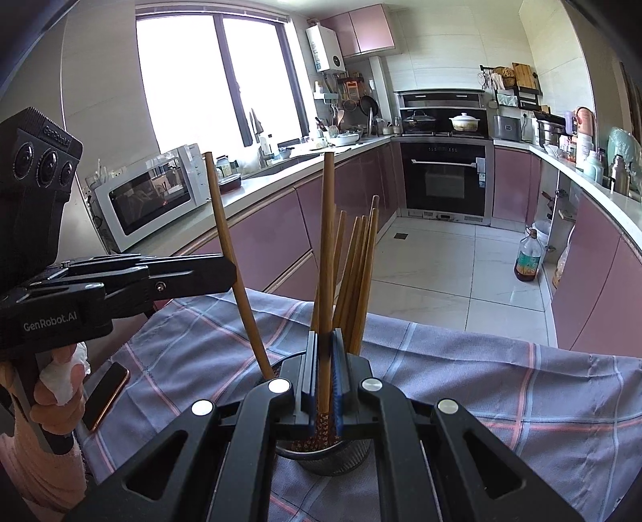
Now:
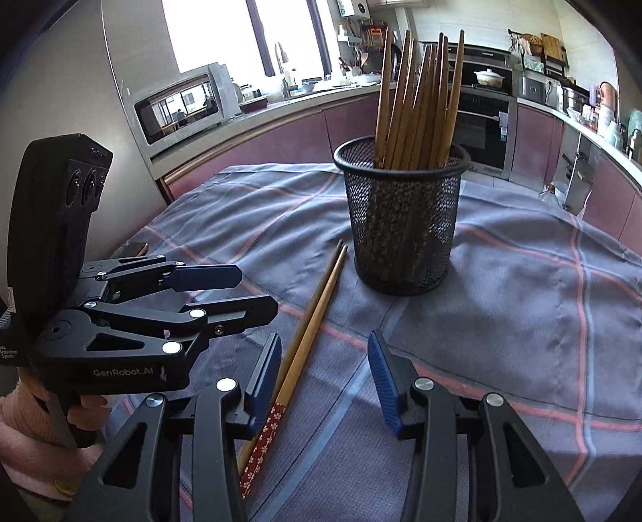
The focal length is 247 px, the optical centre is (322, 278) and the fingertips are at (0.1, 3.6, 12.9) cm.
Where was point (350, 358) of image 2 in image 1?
[283, 517]
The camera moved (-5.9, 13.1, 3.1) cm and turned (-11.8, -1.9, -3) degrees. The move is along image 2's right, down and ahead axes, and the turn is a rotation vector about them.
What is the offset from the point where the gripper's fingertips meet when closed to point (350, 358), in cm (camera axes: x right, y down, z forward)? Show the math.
In image 1: (283, 517)
Lens distortion: too large to triangulate
Depth by eye ≈ 15.1 cm
Right of the camera ≈ 1.8 cm
Down from the camera ≈ 5.1 cm
From the fingertips = (right, down, depth) - fingertips = (1.8, 5.1, 15.1) - (0.1, 3.6, 12.9) = (1.7, 1.5, 2.2) cm
Between the fingers? no
